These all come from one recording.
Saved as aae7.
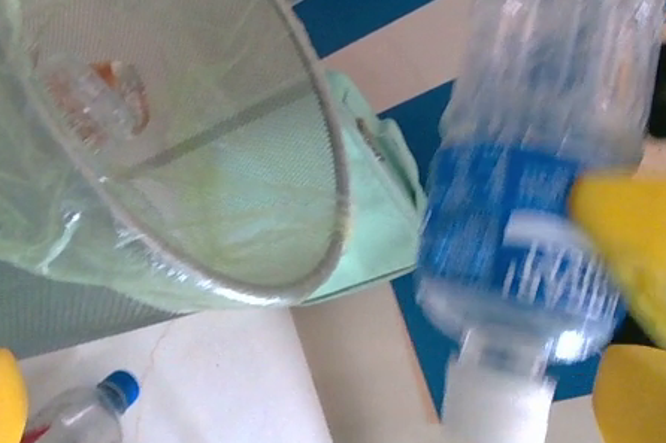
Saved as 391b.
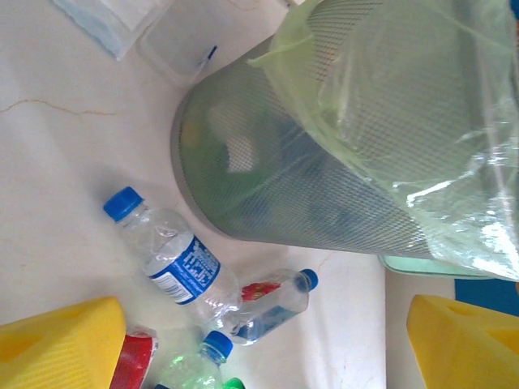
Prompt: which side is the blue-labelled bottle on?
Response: left

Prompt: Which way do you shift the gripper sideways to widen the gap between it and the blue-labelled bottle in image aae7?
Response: left

